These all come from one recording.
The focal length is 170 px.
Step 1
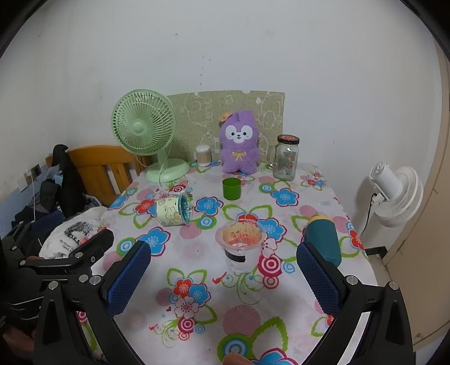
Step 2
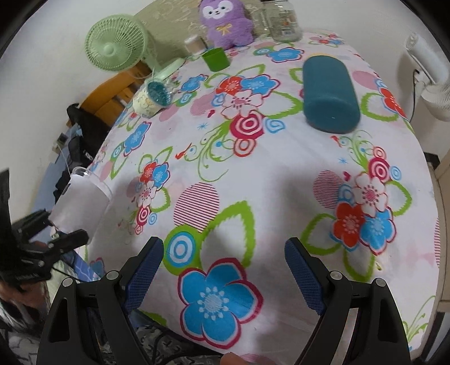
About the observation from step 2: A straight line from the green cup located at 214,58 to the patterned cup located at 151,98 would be 6.4 inches long.
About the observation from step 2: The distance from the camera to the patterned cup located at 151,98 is 11.7 inches.
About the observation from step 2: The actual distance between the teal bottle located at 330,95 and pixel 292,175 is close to 3.5 inches.
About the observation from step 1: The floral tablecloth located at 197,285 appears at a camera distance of 10.4 inches.
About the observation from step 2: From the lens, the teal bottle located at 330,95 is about 5.0 inches away.
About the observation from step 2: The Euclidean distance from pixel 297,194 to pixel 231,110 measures 6.3 inches.
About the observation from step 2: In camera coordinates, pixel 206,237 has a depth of 6.6 inches.
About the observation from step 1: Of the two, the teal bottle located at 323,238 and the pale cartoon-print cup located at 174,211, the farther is the pale cartoon-print cup.
